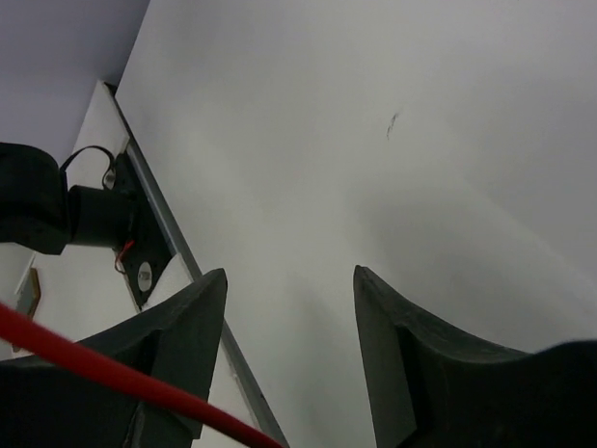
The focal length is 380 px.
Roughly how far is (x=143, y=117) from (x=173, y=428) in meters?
0.438

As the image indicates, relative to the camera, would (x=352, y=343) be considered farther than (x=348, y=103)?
No

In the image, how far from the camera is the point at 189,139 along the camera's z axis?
36.6cm

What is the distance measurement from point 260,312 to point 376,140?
138mm

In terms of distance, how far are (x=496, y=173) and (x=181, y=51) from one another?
0.356 metres

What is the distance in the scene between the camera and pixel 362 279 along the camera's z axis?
13.4 centimetres

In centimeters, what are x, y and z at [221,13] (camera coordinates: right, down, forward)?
(-7.1, -19.4, 35.2)

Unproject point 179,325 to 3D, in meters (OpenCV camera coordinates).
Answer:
(-0.030, 0.025, 0.095)

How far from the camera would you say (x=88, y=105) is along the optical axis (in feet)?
1.992

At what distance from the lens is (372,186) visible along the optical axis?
0.208m

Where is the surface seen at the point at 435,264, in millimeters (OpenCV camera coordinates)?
(64, 19, 177)

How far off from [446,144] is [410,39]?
0.065 meters

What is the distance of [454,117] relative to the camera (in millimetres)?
179

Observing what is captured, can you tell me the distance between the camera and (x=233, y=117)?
31.5cm

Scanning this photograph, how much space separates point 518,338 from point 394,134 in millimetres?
113

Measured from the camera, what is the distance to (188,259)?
1.109ft

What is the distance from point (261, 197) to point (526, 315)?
18.2cm

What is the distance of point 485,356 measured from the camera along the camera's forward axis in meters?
0.063

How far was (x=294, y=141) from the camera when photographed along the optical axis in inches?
10.16

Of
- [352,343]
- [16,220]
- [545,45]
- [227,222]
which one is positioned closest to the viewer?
[545,45]

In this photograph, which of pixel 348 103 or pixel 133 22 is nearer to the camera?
pixel 348 103

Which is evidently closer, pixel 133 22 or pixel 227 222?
pixel 227 222

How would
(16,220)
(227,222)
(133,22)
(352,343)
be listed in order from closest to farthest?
1. (352,343)
2. (227,222)
3. (16,220)
4. (133,22)
